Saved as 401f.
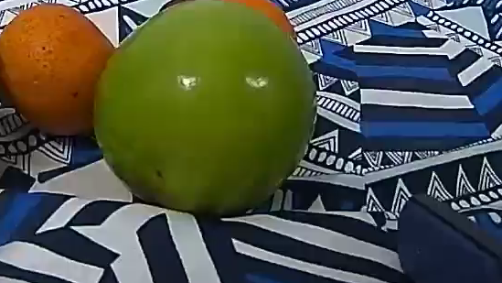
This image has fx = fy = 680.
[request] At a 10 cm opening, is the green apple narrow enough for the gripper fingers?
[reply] yes
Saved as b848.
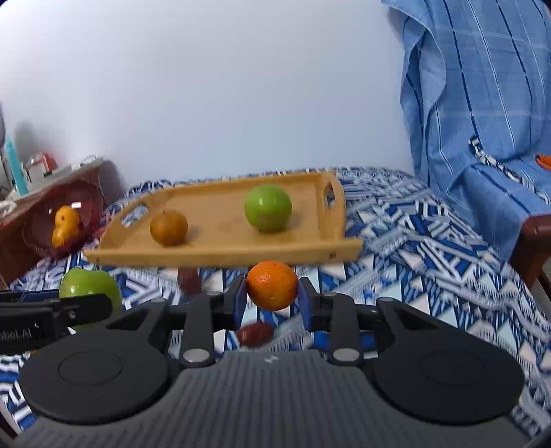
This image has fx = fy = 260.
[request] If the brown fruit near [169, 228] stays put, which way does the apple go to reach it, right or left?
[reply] left
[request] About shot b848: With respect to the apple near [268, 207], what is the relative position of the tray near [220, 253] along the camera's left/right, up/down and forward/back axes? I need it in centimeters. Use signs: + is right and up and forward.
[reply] (-5.0, -5.1, -3.2)
